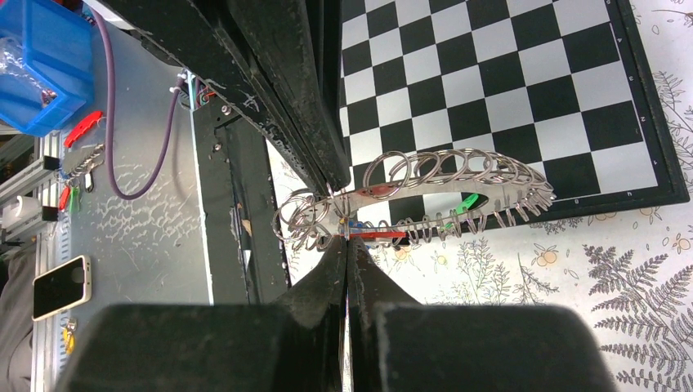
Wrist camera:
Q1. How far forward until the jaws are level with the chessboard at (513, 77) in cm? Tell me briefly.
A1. About 21.0 cm along the axis.

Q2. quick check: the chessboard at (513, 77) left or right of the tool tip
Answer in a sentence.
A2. I'd say right.

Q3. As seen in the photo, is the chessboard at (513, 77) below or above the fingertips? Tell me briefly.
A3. In the photo, the chessboard at (513, 77) is above the fingertips.

